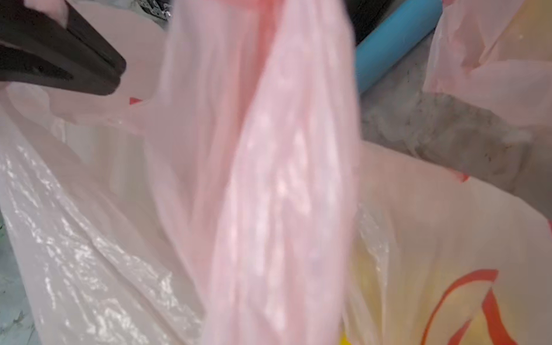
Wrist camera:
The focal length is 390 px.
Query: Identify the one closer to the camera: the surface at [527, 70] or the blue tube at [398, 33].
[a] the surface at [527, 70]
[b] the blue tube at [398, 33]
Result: a
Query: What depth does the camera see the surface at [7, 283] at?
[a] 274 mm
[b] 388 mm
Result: b
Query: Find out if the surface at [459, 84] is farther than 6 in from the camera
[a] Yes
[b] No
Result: a
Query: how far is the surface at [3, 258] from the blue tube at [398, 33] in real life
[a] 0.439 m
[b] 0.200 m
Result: a
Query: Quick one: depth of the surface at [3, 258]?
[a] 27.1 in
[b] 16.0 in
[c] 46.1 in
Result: b
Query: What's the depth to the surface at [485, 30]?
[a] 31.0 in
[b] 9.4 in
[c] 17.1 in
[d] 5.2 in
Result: b
